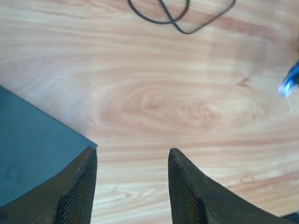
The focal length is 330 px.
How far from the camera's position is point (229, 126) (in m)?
0.400

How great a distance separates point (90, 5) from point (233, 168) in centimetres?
27.3

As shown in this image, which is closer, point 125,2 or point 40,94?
point 40,94

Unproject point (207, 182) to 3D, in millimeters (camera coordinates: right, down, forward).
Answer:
(18, 22, 102)

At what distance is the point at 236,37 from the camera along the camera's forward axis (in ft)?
1.233

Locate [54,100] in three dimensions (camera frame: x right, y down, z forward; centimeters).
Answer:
(-7.8, -1.0, 26.2)

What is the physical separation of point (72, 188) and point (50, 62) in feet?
0.594

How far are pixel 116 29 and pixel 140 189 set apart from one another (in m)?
0.162

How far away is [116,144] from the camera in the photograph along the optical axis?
0.307 m

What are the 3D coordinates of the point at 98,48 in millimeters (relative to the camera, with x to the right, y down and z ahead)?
(-44, -55, 277)

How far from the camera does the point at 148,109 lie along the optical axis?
321mm

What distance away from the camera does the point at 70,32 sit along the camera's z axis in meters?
0.259

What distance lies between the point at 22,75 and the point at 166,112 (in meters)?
0.149

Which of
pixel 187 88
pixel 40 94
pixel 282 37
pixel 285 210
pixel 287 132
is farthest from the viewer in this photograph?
pixel 285 210

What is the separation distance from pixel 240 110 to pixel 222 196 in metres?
0.329

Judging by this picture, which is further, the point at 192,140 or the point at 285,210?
the point at 285,210

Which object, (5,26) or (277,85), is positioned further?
(277,85)

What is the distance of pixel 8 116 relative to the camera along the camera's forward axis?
0.716 ft

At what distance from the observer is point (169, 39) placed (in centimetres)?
32.0

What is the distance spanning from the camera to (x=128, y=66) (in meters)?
0.298

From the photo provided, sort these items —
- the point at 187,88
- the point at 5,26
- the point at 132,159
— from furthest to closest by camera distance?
1. the point at 187,88
2. the point at 132,159
3. the point at 5,26

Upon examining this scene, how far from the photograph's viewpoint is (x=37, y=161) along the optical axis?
0.777ft

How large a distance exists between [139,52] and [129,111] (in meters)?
0.055
